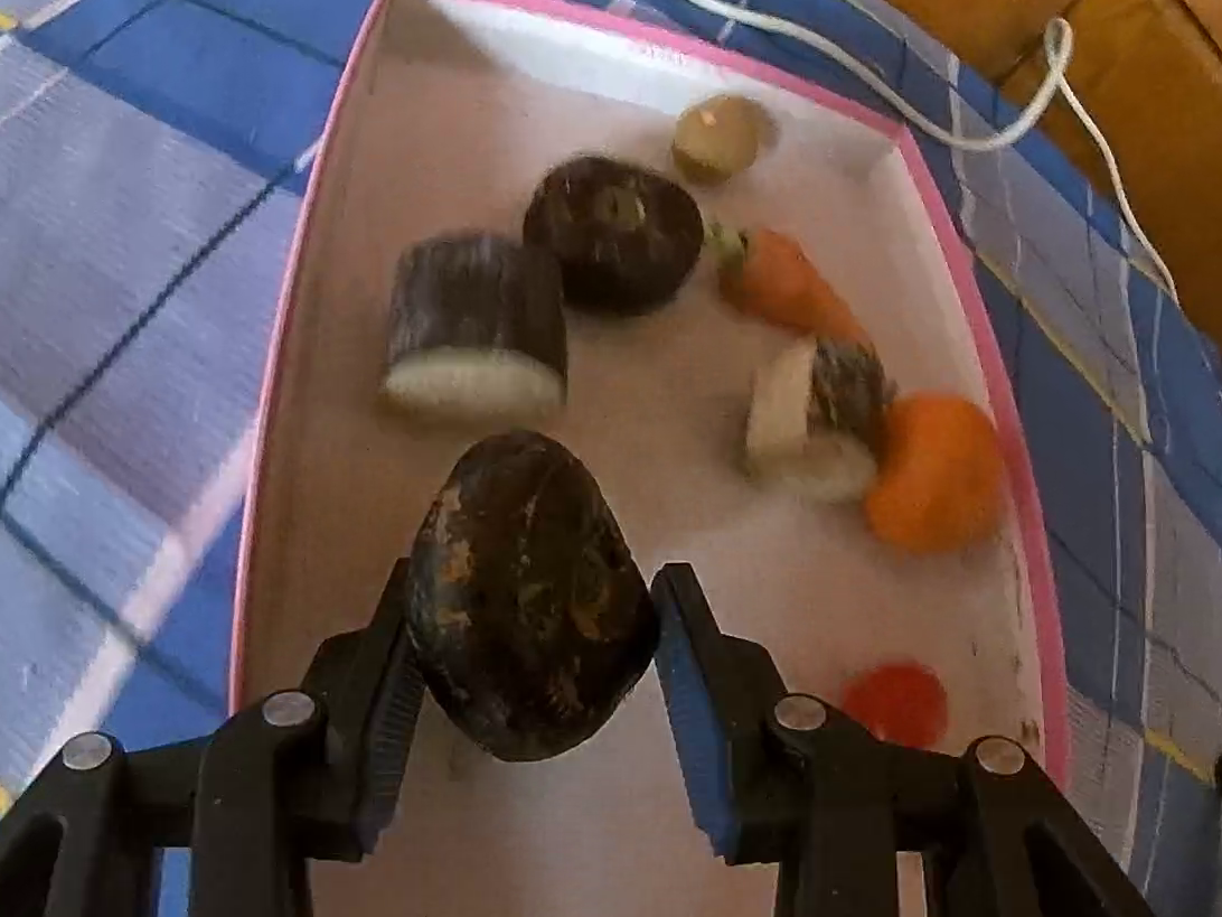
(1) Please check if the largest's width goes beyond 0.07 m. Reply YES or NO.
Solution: NO.
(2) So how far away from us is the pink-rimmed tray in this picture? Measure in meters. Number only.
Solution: 0.121
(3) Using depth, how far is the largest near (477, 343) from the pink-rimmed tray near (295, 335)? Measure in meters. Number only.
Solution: 0.035
